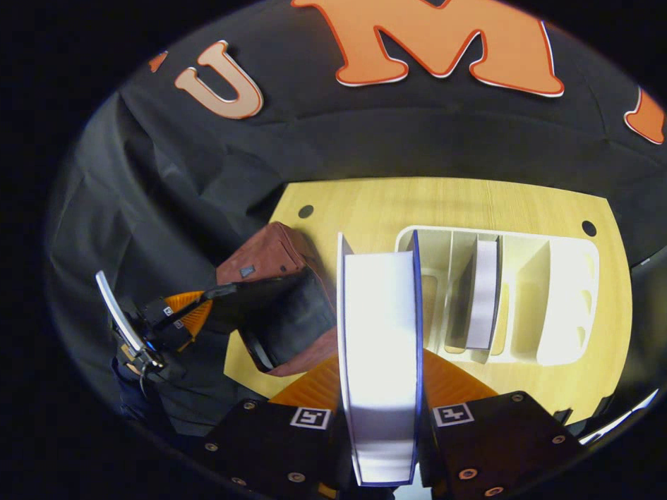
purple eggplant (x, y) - No purple eggplant in view
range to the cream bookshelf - 21.6cm
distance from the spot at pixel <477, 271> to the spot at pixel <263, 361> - 54.5cm
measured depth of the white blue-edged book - 10.1cm
